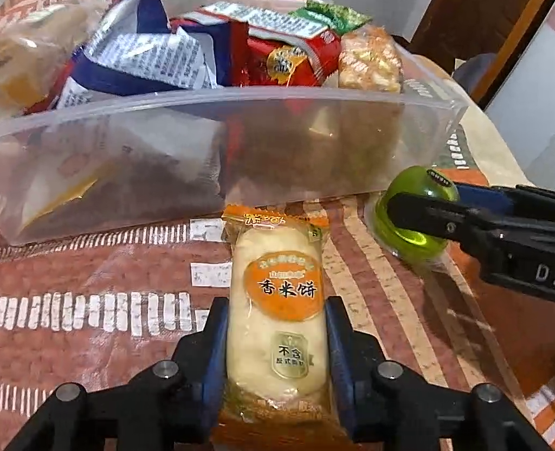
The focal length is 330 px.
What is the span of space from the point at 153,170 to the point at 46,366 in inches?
3.66

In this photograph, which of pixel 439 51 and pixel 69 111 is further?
pixel 439 51

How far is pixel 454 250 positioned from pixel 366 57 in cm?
12.4

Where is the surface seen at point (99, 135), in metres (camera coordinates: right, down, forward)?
(-0.064, -0.032, 0.105)

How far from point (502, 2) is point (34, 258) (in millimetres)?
2206

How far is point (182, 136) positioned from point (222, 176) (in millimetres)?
32

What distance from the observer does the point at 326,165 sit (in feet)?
0.543

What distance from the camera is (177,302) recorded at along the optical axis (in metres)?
0.131

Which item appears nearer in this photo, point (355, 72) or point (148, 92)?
point (148, 92)

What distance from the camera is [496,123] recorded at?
1097 mm

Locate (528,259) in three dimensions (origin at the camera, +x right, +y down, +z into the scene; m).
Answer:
(0.085, 0.012, 0.089)

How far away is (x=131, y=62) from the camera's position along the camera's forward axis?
4.03 inches

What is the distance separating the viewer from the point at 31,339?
103mm

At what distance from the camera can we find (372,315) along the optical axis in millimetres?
141

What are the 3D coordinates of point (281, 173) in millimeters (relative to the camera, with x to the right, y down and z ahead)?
(2, -25, 160)

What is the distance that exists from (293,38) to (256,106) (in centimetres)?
5.9

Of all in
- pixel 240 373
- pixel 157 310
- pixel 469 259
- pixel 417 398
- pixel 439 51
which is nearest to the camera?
pixel 417 398

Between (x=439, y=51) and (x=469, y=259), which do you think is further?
(x=439, y=51)

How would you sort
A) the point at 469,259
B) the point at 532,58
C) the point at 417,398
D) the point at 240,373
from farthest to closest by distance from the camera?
the point at 532,58, the point at 469,259, the point at 240,373, the point at 417,398

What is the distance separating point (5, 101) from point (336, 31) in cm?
20.4

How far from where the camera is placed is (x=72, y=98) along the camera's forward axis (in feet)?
0.338

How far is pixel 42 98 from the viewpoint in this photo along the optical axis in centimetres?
10.2

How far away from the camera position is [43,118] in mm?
88
